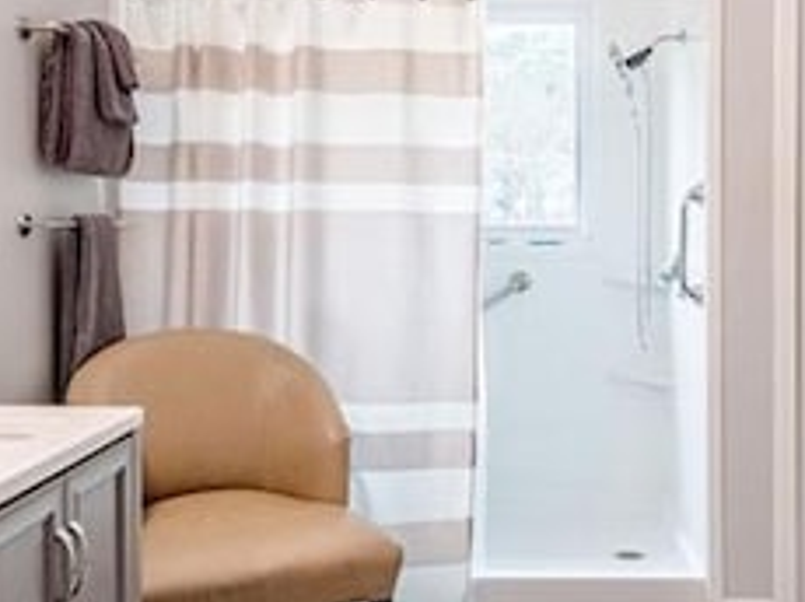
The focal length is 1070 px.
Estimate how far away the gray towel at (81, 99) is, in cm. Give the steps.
Edges: (89, 19), (85, 176)
Physical size: about 35.1 cm
Size in the image = sqrt((89 - 85)^2 + (176 - 19)^2) = 157 px
Depth = focal length * physical size / size in the image = 1070 * 35.1 / 157 = 239.2 cm
